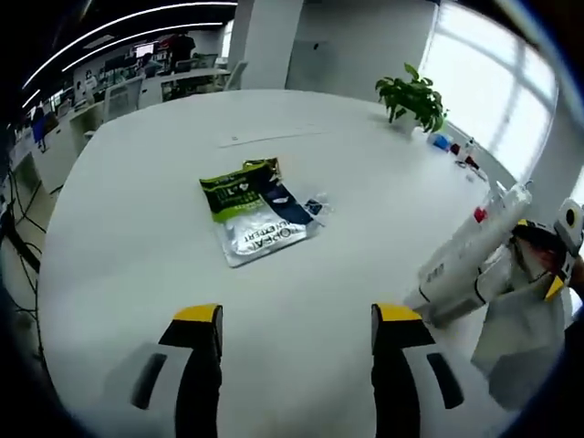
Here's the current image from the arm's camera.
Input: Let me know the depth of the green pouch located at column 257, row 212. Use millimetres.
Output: Roughly 249 millimetres.
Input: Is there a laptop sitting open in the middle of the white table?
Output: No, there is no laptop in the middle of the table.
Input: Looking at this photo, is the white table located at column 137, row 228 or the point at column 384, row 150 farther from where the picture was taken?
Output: The point at column 384, row 150.
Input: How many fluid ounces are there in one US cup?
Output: 8 fluid ounces
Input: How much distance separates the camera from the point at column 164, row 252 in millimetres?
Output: Roughly 189 millimetres.
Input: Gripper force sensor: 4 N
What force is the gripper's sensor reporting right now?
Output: 4 N
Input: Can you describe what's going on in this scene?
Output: A gripper with two dark fingers tipped in yellow is held over a large white table with a shiny green and silver packet on it. A leafy plant stands near the far edge by bright windows. Behind the table is an office area with desks, chairs and strip lights on the ceiling.
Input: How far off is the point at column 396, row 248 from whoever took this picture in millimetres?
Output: Roughly 256 millimetres.
